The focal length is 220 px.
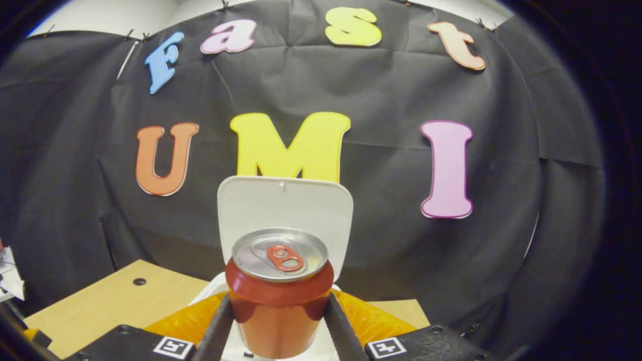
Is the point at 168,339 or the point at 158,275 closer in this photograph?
the point at 168,339

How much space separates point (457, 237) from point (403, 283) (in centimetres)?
23.9

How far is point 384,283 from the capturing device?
591 millimetres

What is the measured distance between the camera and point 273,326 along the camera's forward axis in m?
0.09

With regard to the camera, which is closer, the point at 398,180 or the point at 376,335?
the point at 376,335

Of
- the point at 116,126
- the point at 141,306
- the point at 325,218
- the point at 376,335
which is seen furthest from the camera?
the point at 116,126

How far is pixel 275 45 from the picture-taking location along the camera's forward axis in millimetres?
600

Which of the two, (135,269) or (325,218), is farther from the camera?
(135,269)

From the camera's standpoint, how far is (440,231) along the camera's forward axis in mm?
541

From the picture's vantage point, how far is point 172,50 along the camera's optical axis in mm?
613

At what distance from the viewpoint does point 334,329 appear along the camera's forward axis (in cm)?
9.4

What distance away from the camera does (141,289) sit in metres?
0.46

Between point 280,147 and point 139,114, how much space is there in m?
0.67

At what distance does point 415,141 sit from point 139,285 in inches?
41.19

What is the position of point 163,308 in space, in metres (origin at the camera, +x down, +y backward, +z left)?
(0.438, -0.408, 0.460)

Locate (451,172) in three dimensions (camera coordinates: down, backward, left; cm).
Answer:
(-3.2, -51.6, -36.3)

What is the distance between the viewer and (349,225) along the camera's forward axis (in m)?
0.28

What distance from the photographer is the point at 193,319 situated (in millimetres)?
75

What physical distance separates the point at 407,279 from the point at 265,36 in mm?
1059

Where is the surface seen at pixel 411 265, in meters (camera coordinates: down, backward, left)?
(0.282, -0.571, -0.289)

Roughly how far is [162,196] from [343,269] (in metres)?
0.68

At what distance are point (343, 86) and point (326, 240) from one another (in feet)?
1.66

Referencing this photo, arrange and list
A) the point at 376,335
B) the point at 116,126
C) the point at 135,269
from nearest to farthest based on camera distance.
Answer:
the point at 376,335 → the point at 135,269 → the point at 116,126
